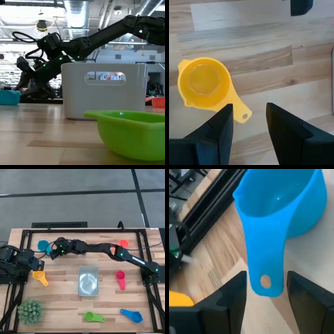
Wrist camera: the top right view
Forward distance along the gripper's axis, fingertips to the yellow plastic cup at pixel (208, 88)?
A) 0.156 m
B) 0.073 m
A) 0.156 m
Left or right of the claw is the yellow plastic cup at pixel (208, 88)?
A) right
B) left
B) left
